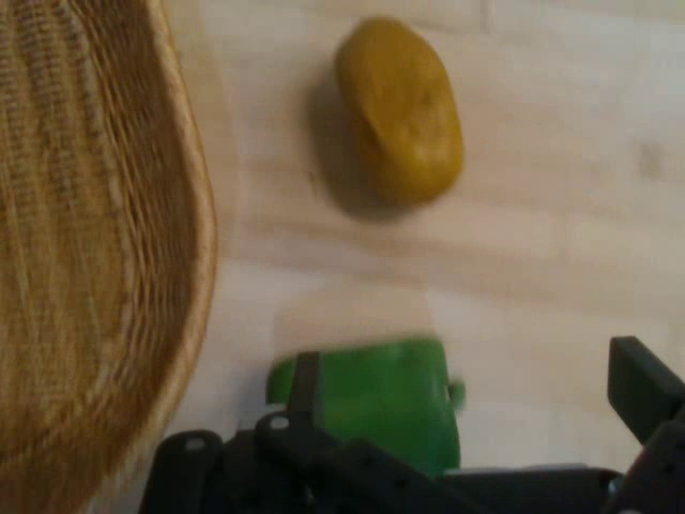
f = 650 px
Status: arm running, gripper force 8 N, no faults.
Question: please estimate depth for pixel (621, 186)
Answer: 34.9 centimeters.

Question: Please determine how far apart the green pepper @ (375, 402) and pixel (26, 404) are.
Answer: 16.1 centimeters.

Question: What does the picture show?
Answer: A robot gripper is over a light wooden surface with a green pepper-like object, a yellow-brown potato-like object and part of a woven basket.

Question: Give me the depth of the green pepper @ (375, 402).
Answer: 26.8 centimeters.

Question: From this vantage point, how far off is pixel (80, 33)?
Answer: 33.8 centimeters.

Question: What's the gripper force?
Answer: It's 8 N.

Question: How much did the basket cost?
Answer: Can't tell from the photo.

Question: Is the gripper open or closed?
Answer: Open

